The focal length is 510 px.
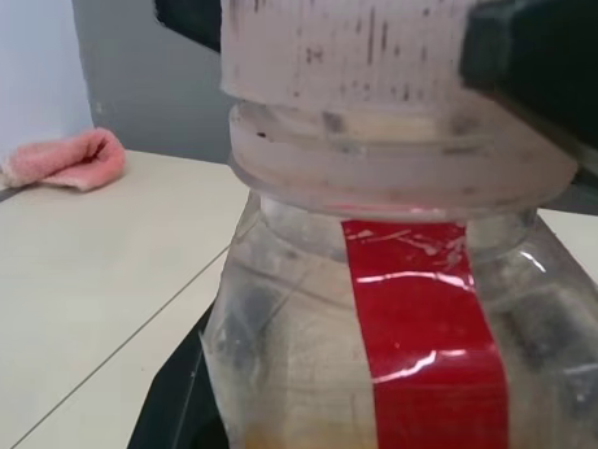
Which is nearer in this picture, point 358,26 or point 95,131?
point 358,26

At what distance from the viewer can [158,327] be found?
14.53 inches

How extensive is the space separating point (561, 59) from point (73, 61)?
2.603ft

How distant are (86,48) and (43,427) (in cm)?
60.0

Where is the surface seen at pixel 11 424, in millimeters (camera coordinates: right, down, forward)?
(-163, 114, 296)

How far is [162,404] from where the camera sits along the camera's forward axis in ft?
0.208

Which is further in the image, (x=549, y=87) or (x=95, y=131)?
(x=95, y=131)

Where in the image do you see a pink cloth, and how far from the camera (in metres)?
(62, 161), 0.612 metres

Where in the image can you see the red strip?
(426,370)

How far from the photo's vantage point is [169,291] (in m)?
0.409

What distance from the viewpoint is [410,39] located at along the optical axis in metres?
0.057

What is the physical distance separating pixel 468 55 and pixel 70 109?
30.84 inches

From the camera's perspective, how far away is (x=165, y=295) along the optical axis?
40.4 centimetres

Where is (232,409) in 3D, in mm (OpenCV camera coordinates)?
(-8, 22, 60)

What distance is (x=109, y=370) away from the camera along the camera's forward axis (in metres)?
0.332

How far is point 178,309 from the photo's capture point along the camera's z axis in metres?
0.387

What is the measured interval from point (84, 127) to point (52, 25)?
0.144 meters

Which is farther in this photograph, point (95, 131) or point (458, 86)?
point (95, 131)

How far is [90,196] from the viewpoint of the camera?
1.908 ft
